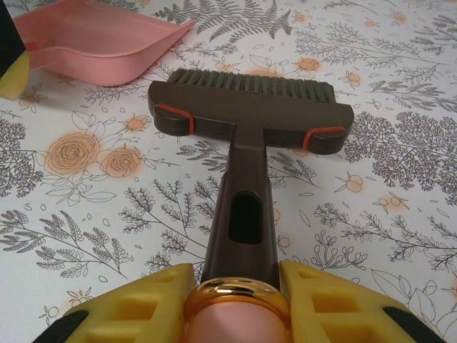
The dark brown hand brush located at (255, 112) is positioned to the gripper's right.
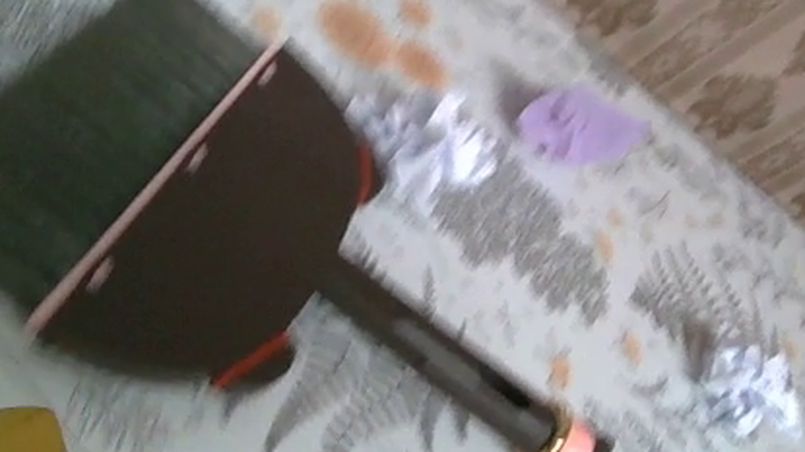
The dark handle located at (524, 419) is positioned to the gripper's right.
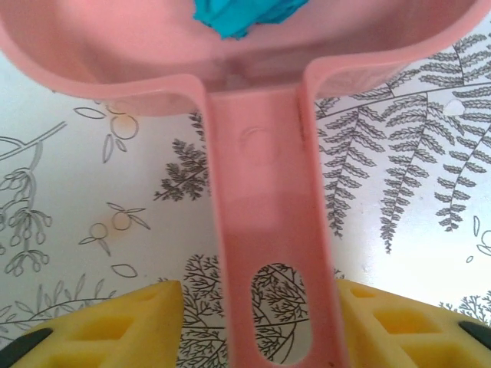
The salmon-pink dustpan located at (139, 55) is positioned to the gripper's left.
